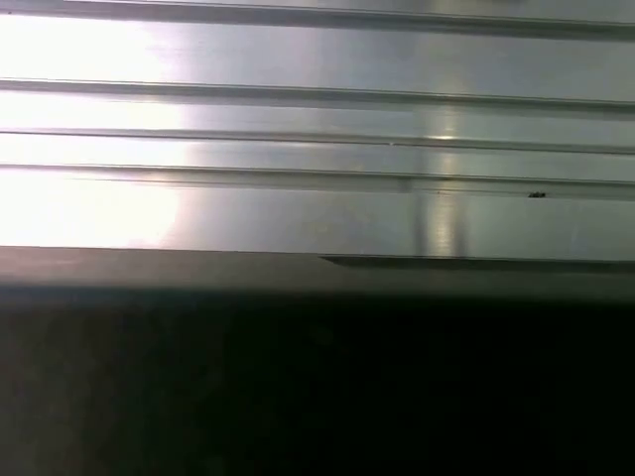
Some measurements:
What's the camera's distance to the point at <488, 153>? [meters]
0.197
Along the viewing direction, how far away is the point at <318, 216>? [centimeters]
19.6
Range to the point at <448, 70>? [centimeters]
19.2
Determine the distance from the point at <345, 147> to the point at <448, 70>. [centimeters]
6.3
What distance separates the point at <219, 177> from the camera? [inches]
7.7
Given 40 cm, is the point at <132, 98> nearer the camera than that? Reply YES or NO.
YES
